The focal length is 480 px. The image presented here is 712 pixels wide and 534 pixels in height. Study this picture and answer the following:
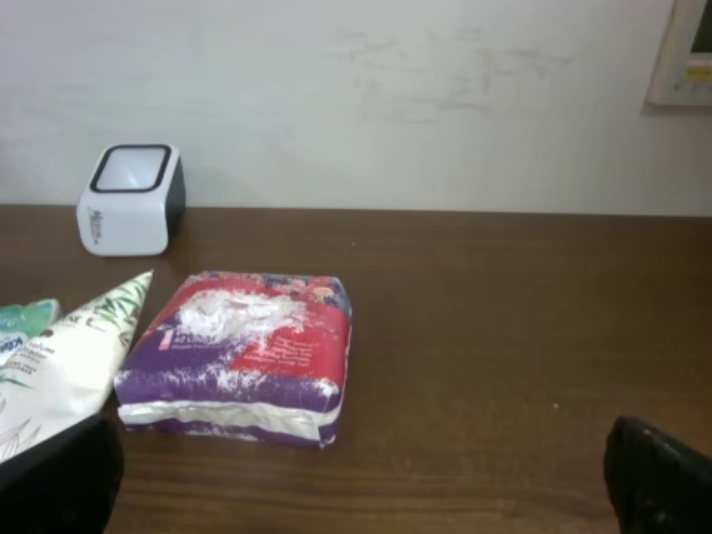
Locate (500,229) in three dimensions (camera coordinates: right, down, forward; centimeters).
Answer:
(17.7, -4.6, 58.7)

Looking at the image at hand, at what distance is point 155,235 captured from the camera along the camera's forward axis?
0.50 m

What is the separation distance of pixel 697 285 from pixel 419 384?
334mm

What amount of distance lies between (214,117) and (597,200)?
1.636ft

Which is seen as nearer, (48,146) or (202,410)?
(202,410)

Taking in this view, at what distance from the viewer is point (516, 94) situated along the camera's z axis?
1.843 ft

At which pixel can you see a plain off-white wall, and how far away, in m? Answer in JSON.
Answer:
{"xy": [407, 89], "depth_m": 0.561}

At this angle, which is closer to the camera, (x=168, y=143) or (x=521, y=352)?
(x=521, y=352)

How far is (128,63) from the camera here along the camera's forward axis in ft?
1.80

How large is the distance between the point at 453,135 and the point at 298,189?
20.5 centimetres

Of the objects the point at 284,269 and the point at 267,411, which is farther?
the point at 284,269

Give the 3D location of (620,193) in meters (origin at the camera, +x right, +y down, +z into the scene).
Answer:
(0.345, -0.096, 0.622)

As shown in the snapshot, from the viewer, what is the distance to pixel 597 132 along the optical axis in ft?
1.91

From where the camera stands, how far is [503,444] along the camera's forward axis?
30.4 cm

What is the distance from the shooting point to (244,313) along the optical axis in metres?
0.32

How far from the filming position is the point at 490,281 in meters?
0.48

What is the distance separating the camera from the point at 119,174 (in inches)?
20.47

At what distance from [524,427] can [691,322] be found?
224 mm
